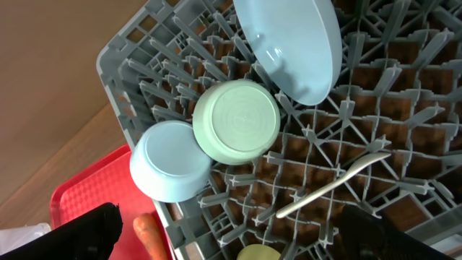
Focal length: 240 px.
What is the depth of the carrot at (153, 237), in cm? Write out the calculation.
Actual span ≈ 3.0 cm
Edge pixels: (143, 243), (160, 234)
Span in pixels = sqrt((160 - 143)^2 + (243 - 234)^2) = 19 px
Depth = focal length * actual span / span in pixels = 240 * 3.0 / 19 = 37.9 cm
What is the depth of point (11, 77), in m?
0.38
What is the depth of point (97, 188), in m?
0.50
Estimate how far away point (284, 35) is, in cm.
29.1
